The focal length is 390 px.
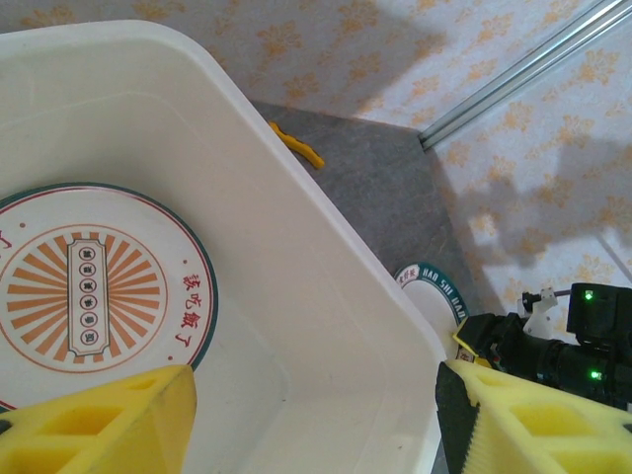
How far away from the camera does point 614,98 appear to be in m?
0.562

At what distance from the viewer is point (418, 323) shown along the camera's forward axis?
0.925 ft

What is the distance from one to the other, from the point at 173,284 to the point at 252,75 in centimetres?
29.9

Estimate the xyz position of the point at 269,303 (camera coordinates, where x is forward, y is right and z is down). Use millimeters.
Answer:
(364, -39, 61)

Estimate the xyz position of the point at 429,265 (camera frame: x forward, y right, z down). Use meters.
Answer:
(0.608, 0.185, 0.043)

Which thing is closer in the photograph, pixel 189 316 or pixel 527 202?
pixel 189 316

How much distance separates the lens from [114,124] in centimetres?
28.1

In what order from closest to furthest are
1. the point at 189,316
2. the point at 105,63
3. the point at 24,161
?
the point at 105,63 → the point at 24,161 → the point at 189,316

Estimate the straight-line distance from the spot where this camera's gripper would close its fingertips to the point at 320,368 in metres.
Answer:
0.284

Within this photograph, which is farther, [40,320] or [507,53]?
[507,53]

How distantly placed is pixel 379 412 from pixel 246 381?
0.141m

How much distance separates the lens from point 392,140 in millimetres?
696

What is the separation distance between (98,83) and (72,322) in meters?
0.167

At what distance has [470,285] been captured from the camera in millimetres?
669

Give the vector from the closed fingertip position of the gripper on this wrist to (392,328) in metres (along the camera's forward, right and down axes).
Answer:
(0.198, 0.060, 0.033)

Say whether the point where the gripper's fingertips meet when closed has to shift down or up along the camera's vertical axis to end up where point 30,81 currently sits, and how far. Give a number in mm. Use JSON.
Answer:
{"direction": "up", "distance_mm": 117}

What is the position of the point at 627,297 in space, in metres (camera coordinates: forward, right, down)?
(0.403, 0.331, 0.063)

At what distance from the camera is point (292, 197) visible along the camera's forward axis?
277 millimetres

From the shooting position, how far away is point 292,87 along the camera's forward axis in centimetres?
53.8

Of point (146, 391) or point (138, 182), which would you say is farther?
point (138, 182)

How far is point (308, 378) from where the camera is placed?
1.239 feet

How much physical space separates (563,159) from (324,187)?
1.303 feet

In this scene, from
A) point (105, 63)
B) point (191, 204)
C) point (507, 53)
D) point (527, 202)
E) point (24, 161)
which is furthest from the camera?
point (527, 202)

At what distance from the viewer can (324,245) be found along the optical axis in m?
0.286

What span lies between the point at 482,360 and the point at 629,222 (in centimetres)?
30.5

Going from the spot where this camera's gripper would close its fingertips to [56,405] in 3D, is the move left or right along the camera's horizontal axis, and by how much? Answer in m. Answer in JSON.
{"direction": "left", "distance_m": 0.048}

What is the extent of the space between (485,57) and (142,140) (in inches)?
21.34
